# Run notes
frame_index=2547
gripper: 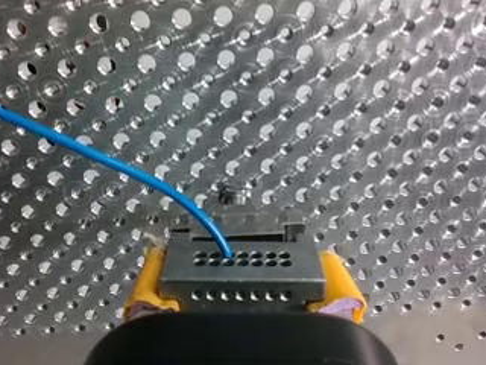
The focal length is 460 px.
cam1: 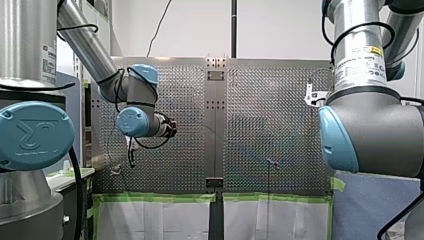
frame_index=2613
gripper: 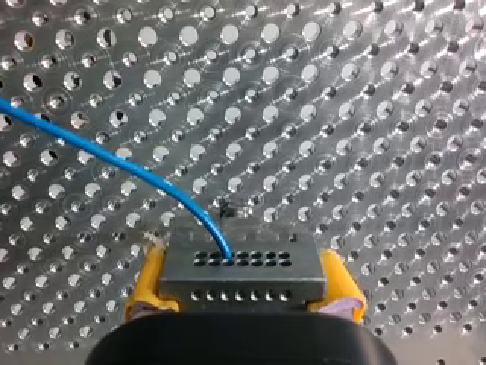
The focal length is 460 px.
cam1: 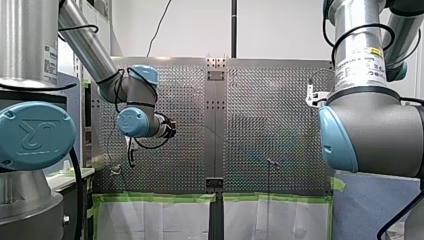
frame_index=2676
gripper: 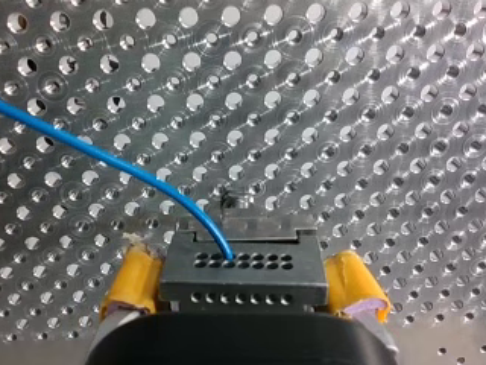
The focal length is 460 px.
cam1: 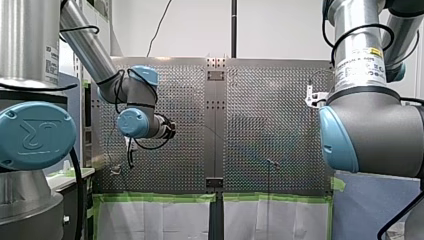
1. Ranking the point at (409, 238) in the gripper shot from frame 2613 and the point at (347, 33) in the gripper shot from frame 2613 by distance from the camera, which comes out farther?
point at (409, 238) in the gripper shot from frame 2613
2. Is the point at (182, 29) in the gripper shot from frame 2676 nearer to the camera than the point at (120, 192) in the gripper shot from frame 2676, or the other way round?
point at (182, 29) in the gripper shot from frame 2676
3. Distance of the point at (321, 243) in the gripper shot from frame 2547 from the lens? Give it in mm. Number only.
283
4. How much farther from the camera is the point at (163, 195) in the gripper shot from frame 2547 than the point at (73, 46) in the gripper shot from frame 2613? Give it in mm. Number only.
41
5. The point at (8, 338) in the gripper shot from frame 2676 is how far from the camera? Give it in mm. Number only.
296
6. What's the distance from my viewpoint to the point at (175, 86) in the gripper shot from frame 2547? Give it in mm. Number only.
239
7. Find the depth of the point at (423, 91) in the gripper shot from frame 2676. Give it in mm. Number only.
240
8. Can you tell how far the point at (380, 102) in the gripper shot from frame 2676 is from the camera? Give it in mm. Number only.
241
